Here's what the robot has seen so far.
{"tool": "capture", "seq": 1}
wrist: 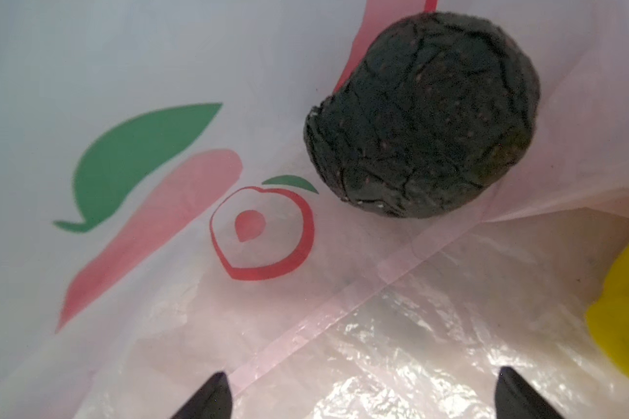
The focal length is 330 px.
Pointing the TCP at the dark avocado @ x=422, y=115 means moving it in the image up.
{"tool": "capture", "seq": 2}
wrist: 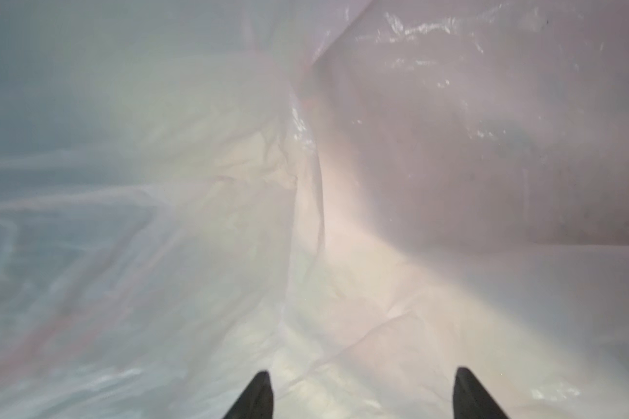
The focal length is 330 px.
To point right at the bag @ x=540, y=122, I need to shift 4.1 in to the right and 1.5 in up.
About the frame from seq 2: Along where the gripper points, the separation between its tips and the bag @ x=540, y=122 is 4.9 in.
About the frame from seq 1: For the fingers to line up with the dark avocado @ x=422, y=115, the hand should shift 0.7 in to the right.
